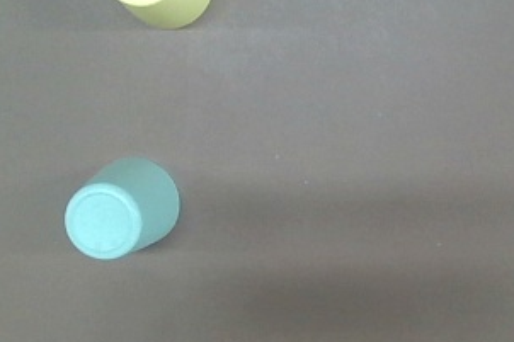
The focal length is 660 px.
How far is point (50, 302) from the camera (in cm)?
56.6
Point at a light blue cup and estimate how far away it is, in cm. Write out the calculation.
Location: (125, 210)
Opposite edges: (102, 171), (140, 247)
Apparent size = sqrt((140 - 102)^2 + (247 - 171)^2) = 85 px
Actual size: about 6.4 cm
Depth = focal length * actual size / apparent size = 660 * 6.4 / 85 = 49.7 cm
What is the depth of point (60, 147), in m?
0.55
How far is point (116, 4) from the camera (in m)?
0.54
